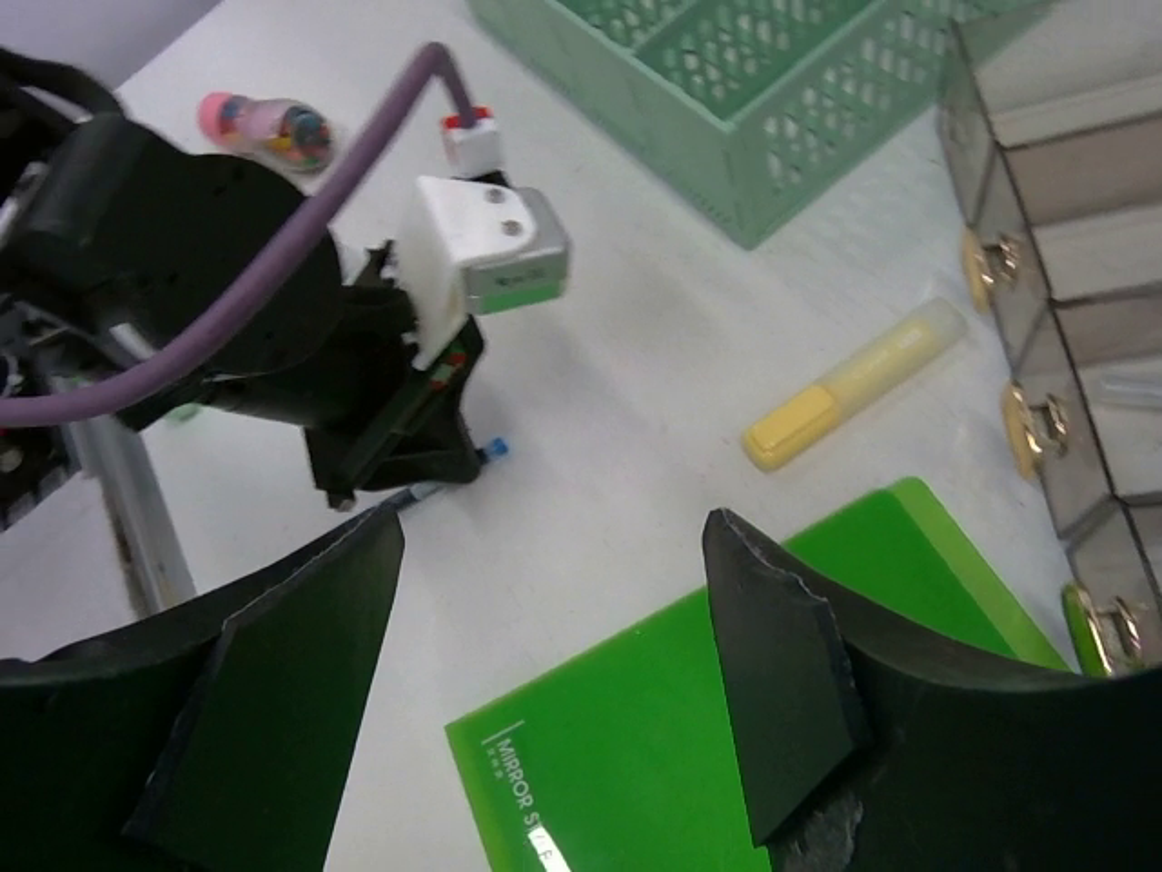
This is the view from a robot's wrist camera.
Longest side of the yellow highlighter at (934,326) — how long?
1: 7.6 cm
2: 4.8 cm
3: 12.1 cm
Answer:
3: 12.1 cm
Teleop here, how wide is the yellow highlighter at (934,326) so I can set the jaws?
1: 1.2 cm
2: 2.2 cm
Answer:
2: 2.2 cm
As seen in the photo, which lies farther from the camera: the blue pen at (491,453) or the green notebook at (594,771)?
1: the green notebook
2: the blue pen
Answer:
2: the blue pen
